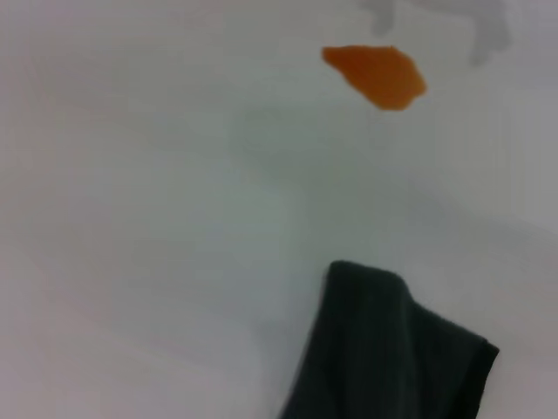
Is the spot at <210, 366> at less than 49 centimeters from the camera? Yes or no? Yes
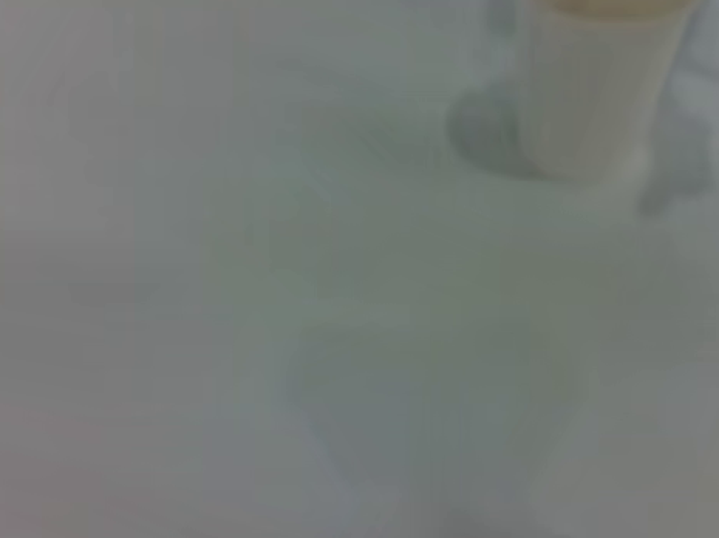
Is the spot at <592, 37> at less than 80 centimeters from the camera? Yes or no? Yes
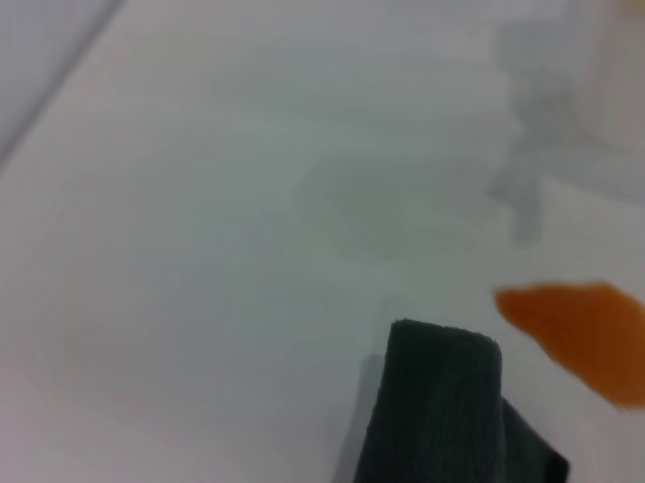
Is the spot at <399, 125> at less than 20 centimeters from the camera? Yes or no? No
